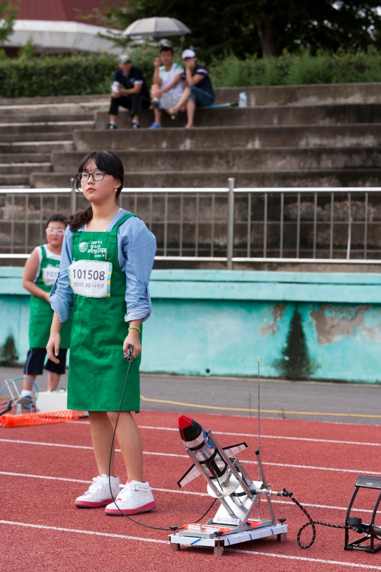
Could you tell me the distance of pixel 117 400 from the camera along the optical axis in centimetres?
541

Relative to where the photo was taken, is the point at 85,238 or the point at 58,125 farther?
the point at 58,125

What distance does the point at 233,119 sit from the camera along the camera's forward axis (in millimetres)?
16531

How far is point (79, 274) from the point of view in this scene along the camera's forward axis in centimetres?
551

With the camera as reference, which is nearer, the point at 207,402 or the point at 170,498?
the point at 170,498

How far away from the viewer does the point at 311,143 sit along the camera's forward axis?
14.9 meters

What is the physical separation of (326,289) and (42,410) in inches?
168

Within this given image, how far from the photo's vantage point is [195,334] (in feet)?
40.2

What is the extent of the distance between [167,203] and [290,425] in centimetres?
447

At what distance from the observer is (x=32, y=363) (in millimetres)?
9219

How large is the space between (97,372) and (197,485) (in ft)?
4.45

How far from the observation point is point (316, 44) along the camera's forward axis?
27.7 metres

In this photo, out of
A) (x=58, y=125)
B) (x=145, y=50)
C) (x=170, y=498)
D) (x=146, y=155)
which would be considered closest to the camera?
(x=170, y=498)

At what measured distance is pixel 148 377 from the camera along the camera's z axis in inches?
480

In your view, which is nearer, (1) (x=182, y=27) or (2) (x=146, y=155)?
(2) (x=146, y=155)

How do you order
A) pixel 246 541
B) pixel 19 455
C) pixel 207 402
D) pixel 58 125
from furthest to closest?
pixel 58 125, pixel 207 402, pixel 19 455, pixel 246 541

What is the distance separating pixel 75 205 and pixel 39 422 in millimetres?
4657

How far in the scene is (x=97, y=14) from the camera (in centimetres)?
3161

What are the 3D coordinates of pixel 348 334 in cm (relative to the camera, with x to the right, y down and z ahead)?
(207, 64, 1159)

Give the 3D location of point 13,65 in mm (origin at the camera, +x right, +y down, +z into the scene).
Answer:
(-4925, -6109, 24547)

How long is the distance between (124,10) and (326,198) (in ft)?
59.6

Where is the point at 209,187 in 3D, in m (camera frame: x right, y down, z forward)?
(0.29, -1.51, 13.62)

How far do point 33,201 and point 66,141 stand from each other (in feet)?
18.9
